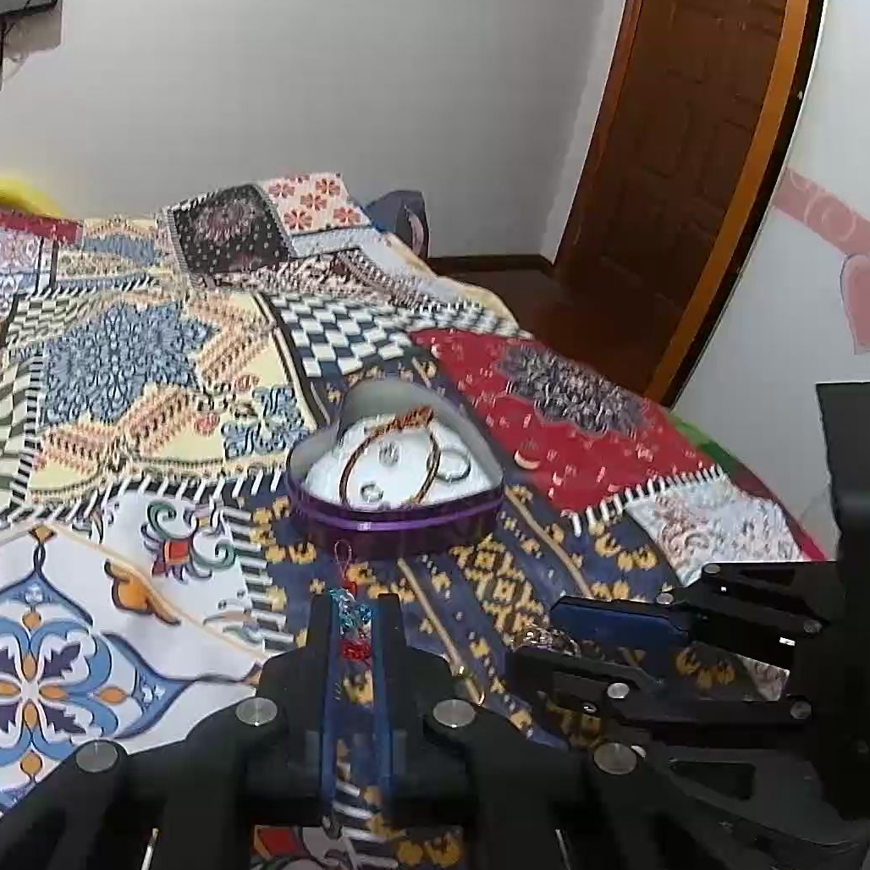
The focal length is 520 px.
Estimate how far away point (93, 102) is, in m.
0.89
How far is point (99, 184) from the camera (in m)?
1.06
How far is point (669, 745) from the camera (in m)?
0.12
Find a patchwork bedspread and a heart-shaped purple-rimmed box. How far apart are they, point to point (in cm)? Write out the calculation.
Patchwork bedspread: at (53, 547), depth ≈ 20.5 cm
Heart-shaped purple-rimmed box: at (430, 528), depth ≈ 22.6 cm
Offset across the image ≈ 16.9 cm
Depth offset = 22.6 - 20.5 = 2.1 cm
Total distance = √(offset across the image² + depth offset²) = √(16.9² + 2.1²) = 17.0 cm
